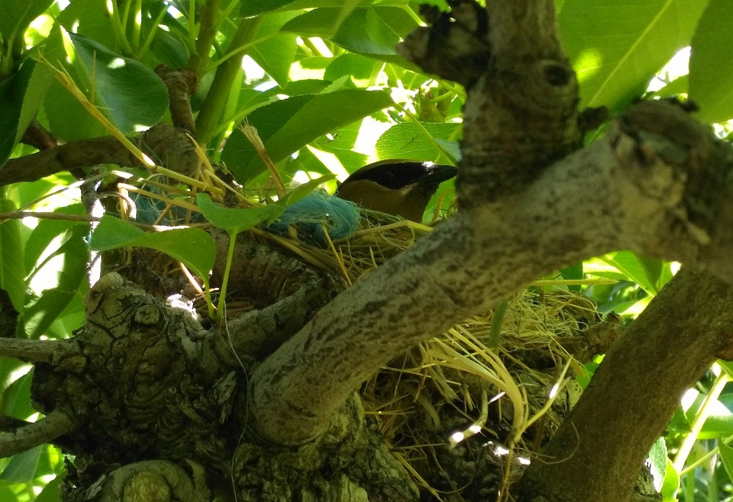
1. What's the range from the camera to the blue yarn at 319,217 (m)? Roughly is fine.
0.52 meters
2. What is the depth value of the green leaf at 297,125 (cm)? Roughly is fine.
49 centimeters
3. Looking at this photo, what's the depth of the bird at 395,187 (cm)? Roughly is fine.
64 centimeters
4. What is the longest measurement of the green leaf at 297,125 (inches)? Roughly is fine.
3 inches
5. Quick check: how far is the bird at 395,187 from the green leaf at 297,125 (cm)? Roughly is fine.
15 centimeters
